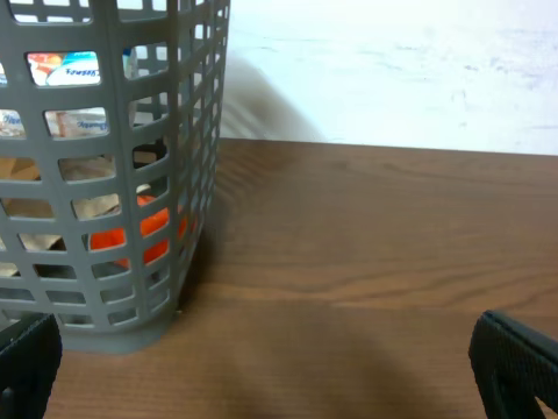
Of pixel column 371, row 68 and pixel column 1, row 20, the one sitting further away is pixel column 371, row 68.
From the lens, pixel column 449, row 227 is about 0.440 meters away.
Pixel column 21, row 221 lies at roughly 0.183 meters from the camera.
The segment joining pixel column 371, row 68 and pixel column 78, row 59 has a length of 0.414 meters.
